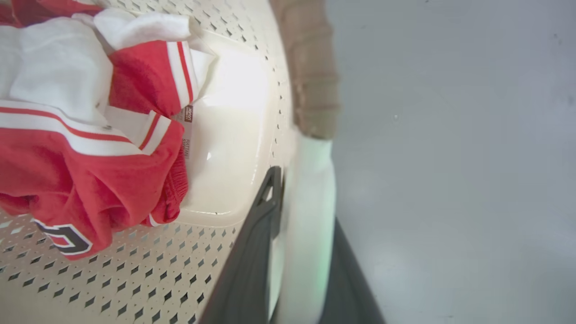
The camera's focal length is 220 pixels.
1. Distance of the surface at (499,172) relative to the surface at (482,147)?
4.4 cm
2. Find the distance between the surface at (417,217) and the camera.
29.8 cm
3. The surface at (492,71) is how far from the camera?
30.0 cm
